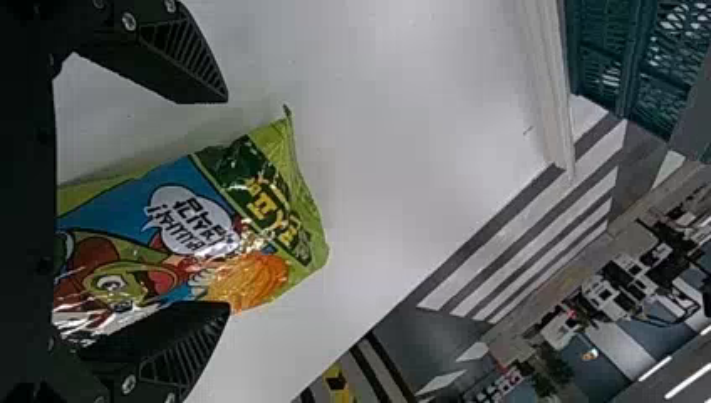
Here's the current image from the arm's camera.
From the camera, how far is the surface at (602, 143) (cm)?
291.2 cm
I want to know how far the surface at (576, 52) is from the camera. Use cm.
38.4 cm
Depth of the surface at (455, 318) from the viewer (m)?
4.177 m
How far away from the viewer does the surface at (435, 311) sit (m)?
3.577 m
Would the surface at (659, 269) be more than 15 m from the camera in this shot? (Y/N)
N
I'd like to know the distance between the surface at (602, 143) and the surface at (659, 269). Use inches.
273.1 in
